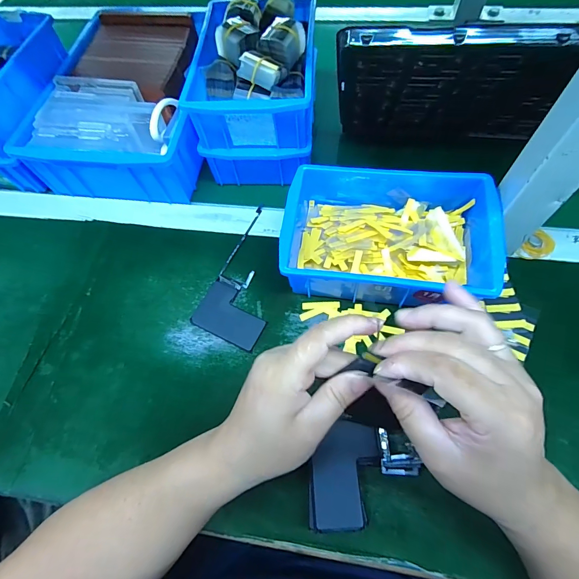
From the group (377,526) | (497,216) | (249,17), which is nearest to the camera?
(377,526)

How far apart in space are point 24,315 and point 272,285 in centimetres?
28.3

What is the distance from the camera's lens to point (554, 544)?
0.186 metres

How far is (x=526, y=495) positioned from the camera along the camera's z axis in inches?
7.01

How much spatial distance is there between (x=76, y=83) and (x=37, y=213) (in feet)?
0.569

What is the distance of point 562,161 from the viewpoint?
10.42 inches

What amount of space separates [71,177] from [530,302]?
0.548m

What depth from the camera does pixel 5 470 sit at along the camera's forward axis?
0.321 meters

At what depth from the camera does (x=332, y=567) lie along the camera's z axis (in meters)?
0.282

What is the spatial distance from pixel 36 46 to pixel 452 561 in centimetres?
70.5

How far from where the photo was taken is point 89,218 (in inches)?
17.60

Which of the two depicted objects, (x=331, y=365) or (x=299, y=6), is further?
(x=299, y=6)

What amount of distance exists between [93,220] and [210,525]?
0.378m

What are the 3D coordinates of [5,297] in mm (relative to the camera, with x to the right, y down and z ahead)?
(-333, 9, 408)

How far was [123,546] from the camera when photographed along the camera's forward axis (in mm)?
225

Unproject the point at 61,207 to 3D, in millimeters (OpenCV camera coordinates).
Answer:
(-307, -110, 469)

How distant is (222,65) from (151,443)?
403 millimetres

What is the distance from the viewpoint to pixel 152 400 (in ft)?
1.127

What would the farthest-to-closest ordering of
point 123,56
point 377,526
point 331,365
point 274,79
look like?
point 123,56, point 274,79, point 377,526, point 331,365

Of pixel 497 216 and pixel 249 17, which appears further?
pixel 249 17

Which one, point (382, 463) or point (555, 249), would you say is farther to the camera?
point (555, 249)

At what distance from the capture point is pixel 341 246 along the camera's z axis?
366 mm

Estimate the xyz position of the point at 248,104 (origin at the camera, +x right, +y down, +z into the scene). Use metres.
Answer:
(-0.042, -0.187, 0.350)
